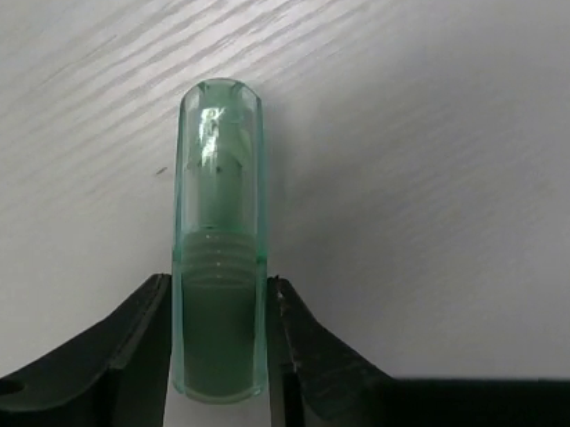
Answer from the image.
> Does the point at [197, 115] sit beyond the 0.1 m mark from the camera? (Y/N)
Y
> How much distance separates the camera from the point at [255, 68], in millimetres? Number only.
157
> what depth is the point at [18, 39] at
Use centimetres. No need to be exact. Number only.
16
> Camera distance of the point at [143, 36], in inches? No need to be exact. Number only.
6
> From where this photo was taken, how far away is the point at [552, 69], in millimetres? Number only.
158
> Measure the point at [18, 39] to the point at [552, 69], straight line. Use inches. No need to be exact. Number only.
6
